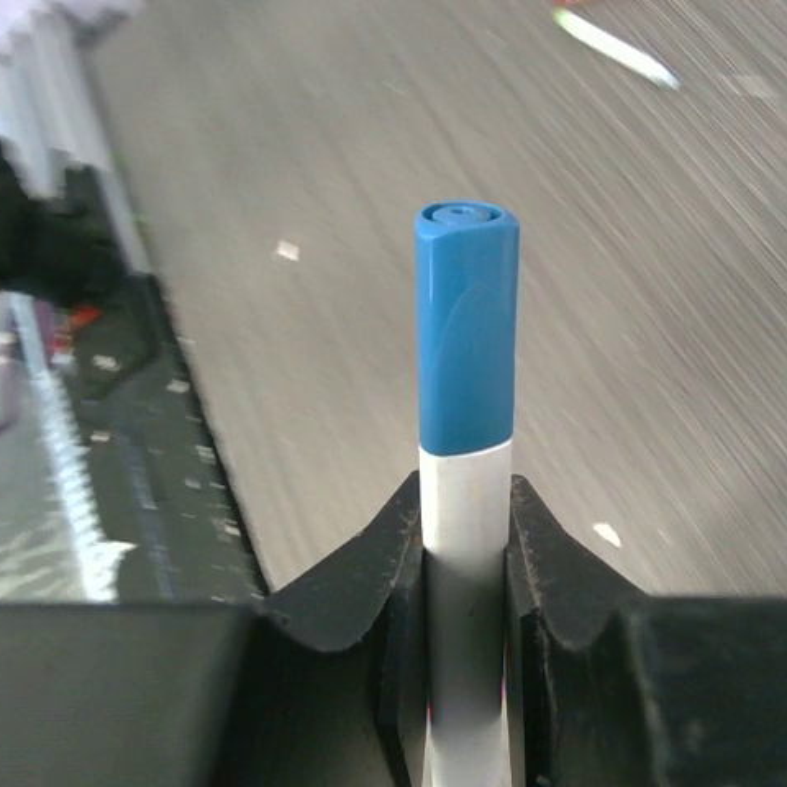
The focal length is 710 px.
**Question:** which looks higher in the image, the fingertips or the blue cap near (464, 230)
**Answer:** the blue cap near (464, 230)

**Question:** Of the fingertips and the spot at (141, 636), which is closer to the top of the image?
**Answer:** the fingertips

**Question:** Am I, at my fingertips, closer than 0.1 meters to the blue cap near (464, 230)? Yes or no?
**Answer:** yes

